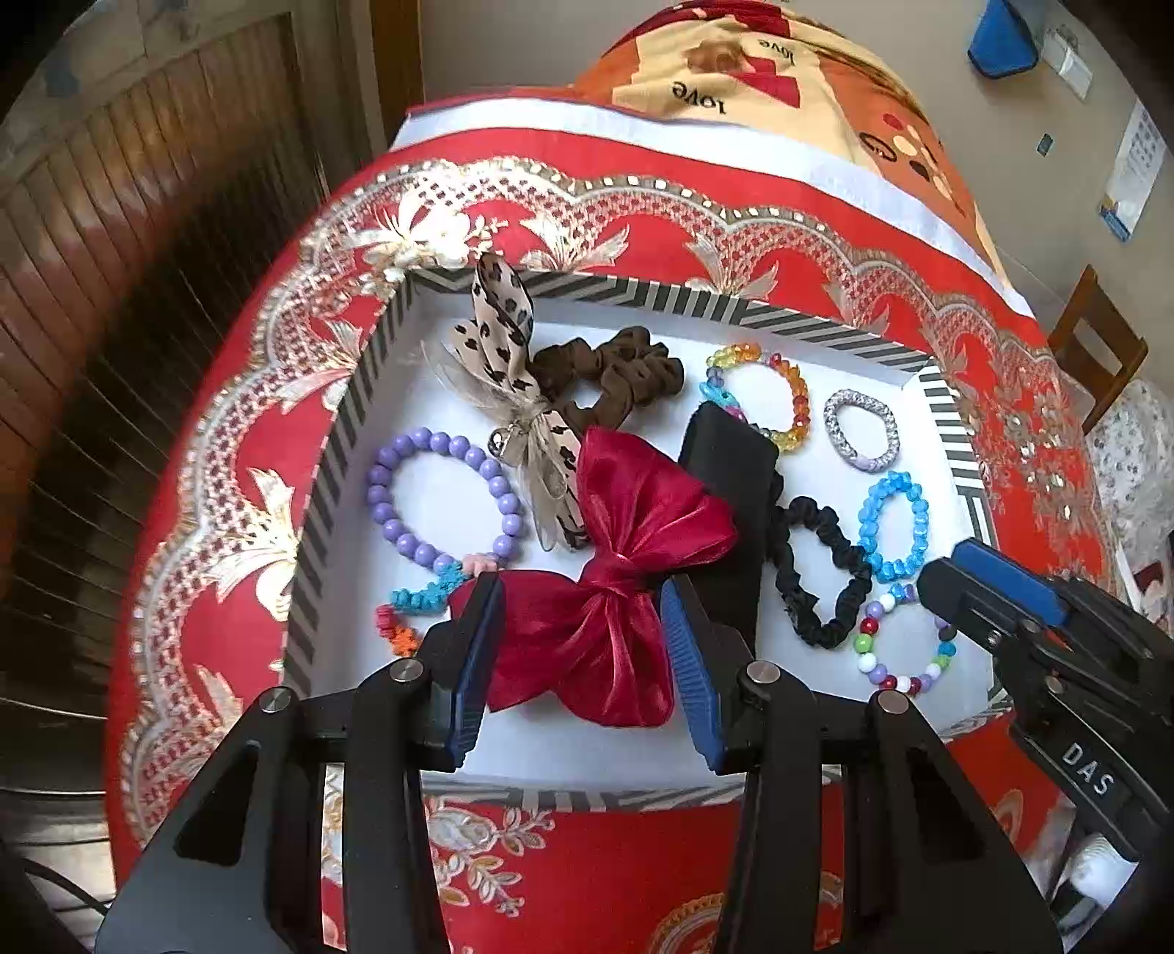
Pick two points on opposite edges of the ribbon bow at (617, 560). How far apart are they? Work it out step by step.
Real size ≈ 9.5 cm
Opposite edges: (563, 704), (659, 451)
Apparent size = sqrt((659 - 563)^2 + (704 - 451)^2) = 271 px
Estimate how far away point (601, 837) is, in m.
0.14
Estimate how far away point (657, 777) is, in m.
0.15
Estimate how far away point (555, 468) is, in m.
0.18
